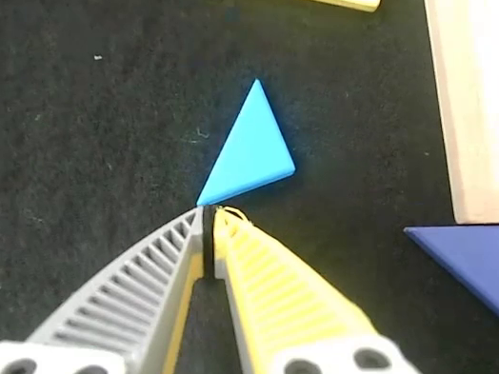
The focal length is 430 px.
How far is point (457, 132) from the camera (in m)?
0.142
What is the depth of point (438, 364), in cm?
13.1
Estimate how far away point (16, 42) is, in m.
0.163
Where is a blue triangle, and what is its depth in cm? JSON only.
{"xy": [249, 153], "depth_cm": 14.0}
